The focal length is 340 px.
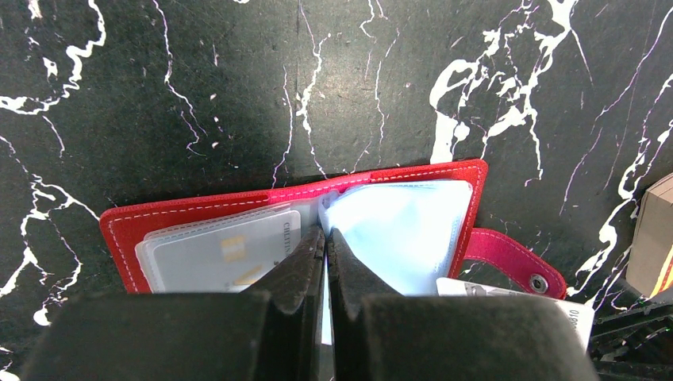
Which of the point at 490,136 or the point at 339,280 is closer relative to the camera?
the point at 339,280

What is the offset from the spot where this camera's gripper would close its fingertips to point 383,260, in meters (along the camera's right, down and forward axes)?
(0.027, 0.013, 0.008)

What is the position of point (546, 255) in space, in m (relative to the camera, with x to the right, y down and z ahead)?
(0.139, 0.040, 0.219)

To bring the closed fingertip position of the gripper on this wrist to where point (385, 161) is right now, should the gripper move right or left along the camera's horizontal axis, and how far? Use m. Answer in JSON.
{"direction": "right", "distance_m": 0.025}

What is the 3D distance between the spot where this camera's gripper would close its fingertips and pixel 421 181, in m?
0.049

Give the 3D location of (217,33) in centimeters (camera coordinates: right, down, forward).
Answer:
(-3.3, -4.8, 10.2)

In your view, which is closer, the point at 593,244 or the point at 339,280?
the point at 339,280

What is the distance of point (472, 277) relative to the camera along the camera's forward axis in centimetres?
20.8

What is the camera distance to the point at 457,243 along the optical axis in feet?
0.583

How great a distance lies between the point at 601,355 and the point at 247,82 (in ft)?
1.380

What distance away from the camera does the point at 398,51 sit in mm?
120

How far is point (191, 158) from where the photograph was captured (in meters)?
0.119

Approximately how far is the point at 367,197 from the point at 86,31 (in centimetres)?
10.4

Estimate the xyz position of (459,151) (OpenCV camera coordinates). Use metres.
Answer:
(0.058, -0.019, 0.152)

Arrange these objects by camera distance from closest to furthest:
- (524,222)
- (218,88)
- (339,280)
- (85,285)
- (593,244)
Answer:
(339,280), (218,88), (85,285), (524,222), (593,244)

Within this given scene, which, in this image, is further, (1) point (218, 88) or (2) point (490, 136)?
(2) point (490, 136)

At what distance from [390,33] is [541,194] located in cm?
12.9

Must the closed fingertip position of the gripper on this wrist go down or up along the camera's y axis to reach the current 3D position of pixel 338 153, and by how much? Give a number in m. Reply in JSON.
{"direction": "up", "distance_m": 0.033}

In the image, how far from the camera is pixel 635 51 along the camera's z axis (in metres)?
0.150

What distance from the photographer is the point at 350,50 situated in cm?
11.5

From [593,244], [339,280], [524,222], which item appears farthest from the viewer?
[593,244]

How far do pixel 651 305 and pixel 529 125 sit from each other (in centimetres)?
30.1

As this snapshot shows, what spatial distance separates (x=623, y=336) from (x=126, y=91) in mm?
441

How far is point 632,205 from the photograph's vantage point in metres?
0.217

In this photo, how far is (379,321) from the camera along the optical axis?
3.2cm

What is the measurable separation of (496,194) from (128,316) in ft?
0.578

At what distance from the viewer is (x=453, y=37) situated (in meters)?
0.123
